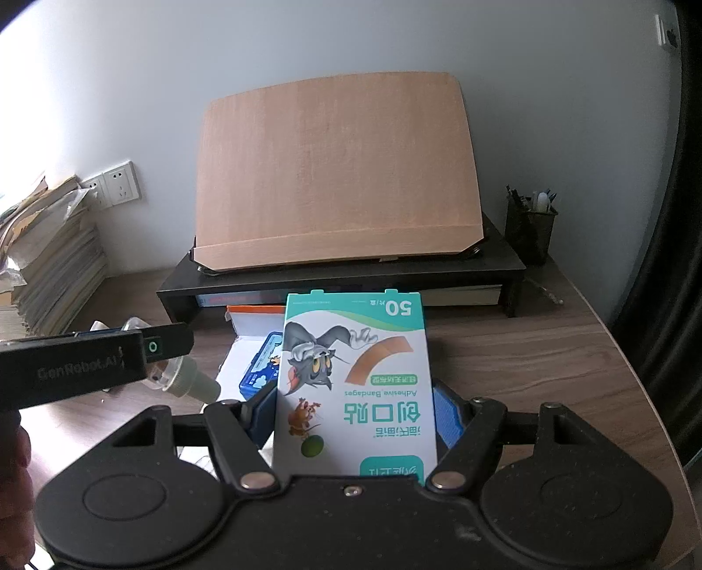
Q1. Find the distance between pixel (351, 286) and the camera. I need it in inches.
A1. Around 16.0 inches.

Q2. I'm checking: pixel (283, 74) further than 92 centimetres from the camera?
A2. No

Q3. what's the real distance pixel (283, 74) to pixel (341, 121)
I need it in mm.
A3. Straight line: 150 millimetres.

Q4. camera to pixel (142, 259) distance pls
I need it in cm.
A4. I'd estimate 62.0 centimetres.

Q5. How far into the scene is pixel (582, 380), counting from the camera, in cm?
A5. 30.6 centimetres, roughly.

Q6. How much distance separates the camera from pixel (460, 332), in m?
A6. 0.396 metres, roughly.

